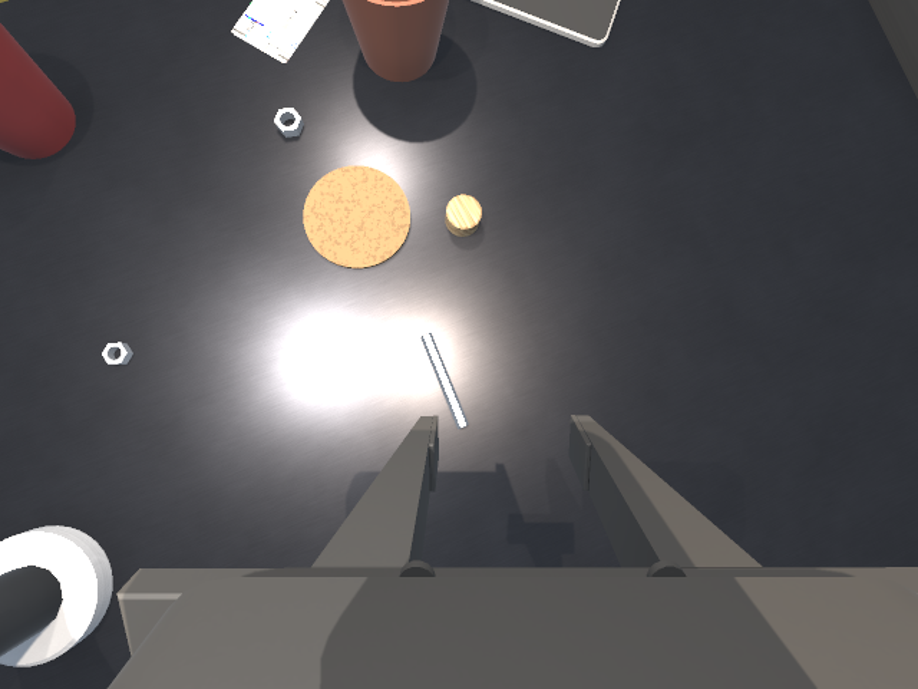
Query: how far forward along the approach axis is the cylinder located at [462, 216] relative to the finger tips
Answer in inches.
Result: 11.1 in
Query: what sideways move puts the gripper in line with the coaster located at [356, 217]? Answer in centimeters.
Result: 10.0 cm left
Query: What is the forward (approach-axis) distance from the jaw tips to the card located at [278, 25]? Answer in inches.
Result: 13.9 in
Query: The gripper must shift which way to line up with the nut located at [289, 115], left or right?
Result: left
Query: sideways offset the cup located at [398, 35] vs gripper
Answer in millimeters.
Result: 60 mm left
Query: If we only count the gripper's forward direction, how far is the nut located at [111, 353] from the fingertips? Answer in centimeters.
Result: 23.7 cm
